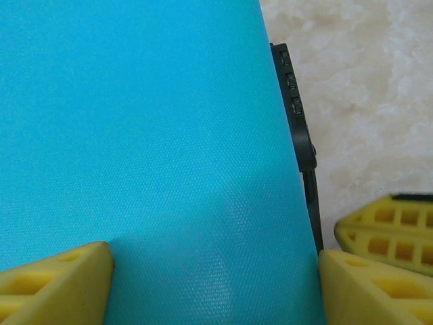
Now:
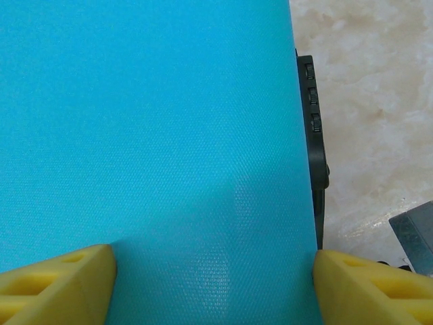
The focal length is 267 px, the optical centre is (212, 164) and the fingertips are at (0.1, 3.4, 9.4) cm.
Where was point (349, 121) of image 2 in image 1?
[324, 117]
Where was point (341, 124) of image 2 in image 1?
[317, 120]
